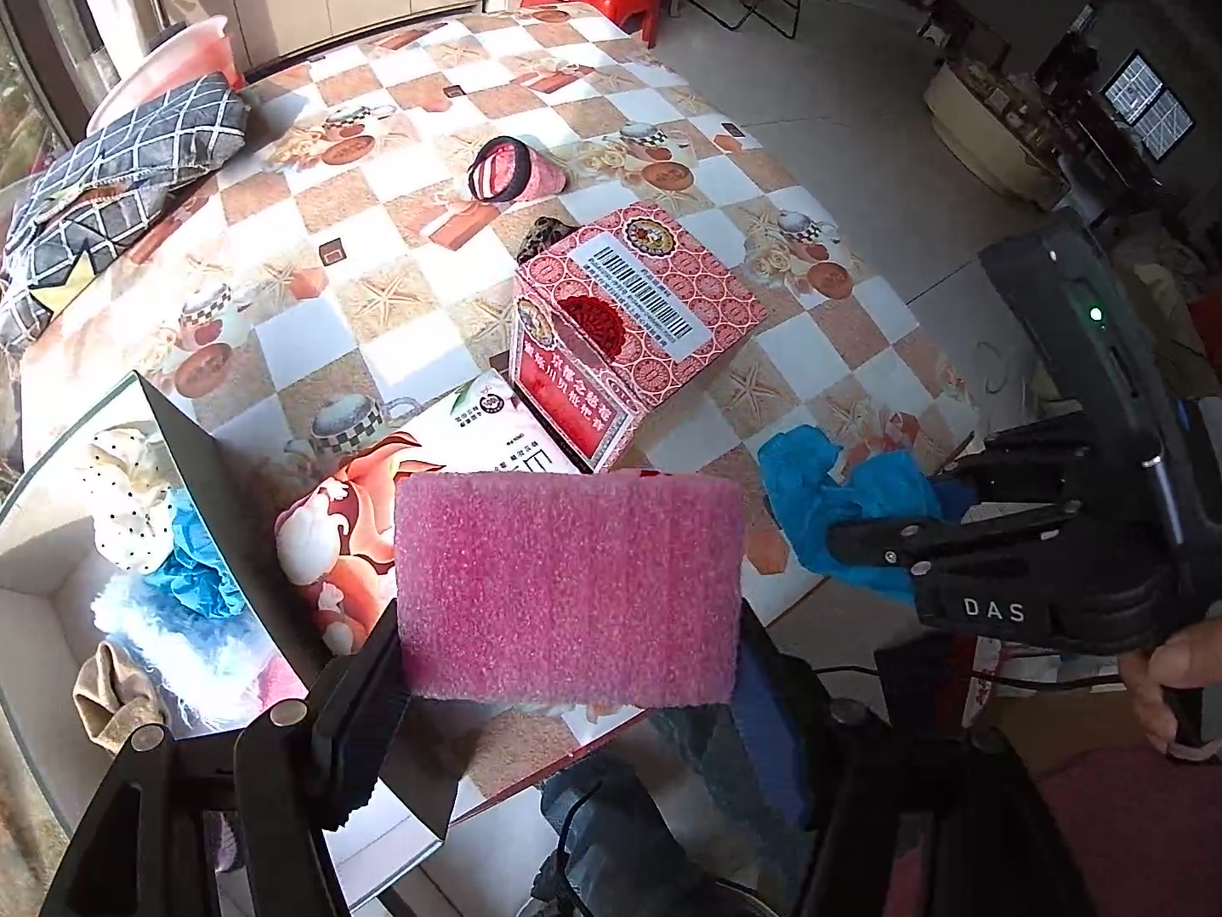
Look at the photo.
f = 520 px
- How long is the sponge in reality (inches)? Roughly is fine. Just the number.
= 3
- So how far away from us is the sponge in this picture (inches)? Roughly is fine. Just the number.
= 4
